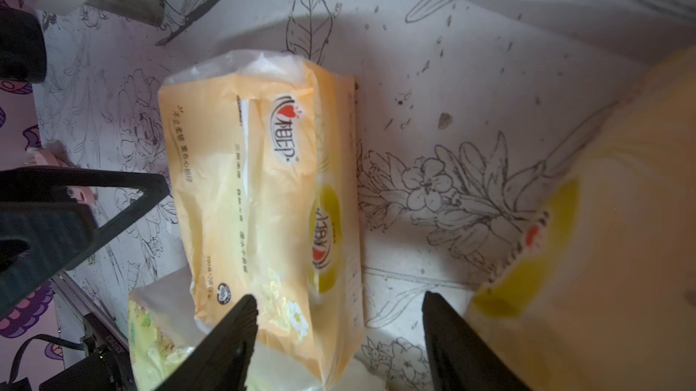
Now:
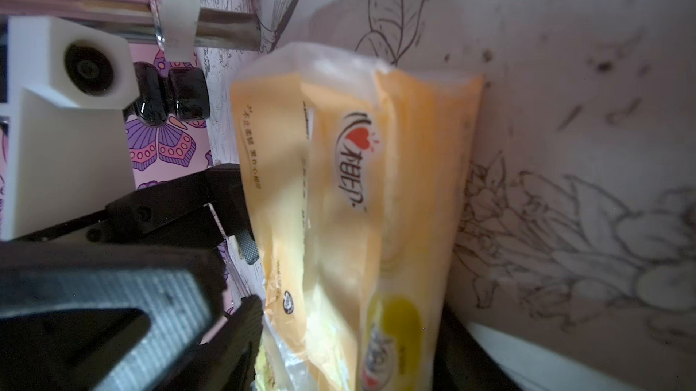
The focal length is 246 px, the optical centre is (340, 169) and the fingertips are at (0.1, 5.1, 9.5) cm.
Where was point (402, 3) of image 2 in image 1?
[310, 39]
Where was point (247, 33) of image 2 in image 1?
[144, 4]
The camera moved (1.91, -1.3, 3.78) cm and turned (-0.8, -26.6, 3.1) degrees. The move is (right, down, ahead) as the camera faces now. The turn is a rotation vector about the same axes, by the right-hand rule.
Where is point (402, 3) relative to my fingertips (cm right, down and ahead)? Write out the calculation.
Match in image 1: (310, 39)
Lens distortion: small, but non-square pixels can throw off triangulation
Depth by eye ≈ 8.4 cm
Right of the camera ≈ 2.1 cm
Down from the camera ≈ -5.3 cm
From the fingertips = (right, down, depth) - fingertips = (2.1, -5.3, 8.4) - (0.1, 5.1, 9.5) = (2.0, -10.4, -1.1) cm
If I closed now, would that point be between the fingertips? no
